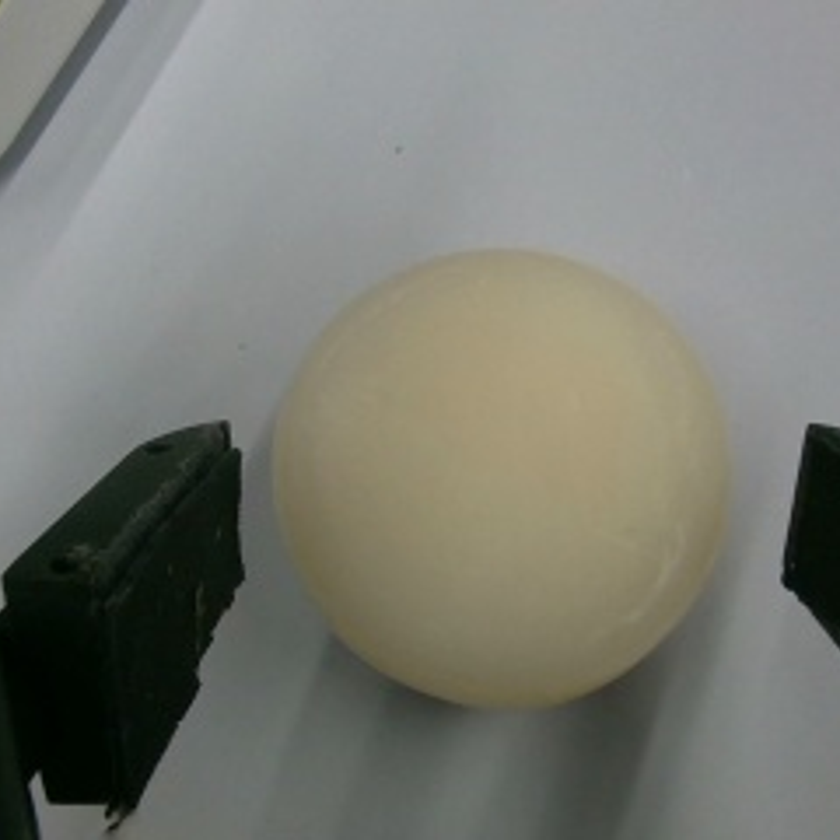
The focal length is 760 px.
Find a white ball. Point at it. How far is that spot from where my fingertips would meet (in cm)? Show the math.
Where the fingertips would meet: at (512, 470), depth ≈ 11.4 cm
White ball: at (502, 435), depth ≈ 10.5 cm
Forward = object depth − fingertip depth = 10.5 − 11.4 = -0.9 cm
Right of the fingertips ≈ -0.2 cm
Down from the fingertips ≈ -0.5 cm
Total distance = √(forward² + right² + down²) = √((-0.9)² + (-0.2)² + (-0.5)²) = 1.0 cm
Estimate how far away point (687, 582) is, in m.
0.103
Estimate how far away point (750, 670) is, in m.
0.130
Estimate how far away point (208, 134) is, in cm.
15.9
